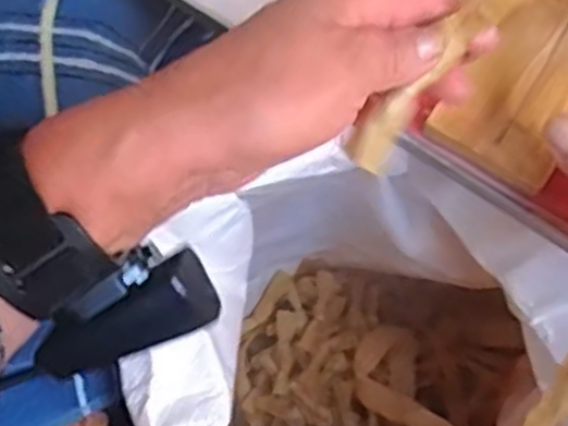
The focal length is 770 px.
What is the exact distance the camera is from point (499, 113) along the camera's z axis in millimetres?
350

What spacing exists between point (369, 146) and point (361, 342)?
1.449 ft

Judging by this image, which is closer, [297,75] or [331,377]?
[297,75]

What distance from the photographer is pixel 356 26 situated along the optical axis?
284 mm

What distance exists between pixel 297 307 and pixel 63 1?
1.281 ft

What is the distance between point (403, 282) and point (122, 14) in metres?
0.446

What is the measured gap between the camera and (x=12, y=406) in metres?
0.398

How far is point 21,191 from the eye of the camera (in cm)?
26.6

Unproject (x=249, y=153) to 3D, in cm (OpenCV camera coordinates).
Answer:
(-1.1, -2.0, 27.0)

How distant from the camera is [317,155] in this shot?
413mm

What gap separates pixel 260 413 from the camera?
0.701 m

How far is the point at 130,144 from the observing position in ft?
0.837

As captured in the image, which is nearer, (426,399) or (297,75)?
(297,75)

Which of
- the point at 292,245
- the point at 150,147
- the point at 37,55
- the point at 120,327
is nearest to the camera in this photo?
the point at 150,147

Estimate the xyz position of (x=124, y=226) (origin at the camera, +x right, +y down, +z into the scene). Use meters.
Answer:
(-0.055, 0.005, 0.276)

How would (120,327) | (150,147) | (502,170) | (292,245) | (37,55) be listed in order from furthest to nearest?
1. (292,245)
2. (37,55)
3. (502,170)
4. (120,327)
5. (150,147)

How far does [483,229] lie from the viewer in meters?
0.461

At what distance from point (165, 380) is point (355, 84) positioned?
0.655 ft

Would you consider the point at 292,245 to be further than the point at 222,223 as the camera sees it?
Yes

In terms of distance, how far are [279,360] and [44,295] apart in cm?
46.5

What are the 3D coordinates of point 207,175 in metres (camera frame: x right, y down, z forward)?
(-0.026, -0.013, 0.273)

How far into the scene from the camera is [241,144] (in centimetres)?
26.6
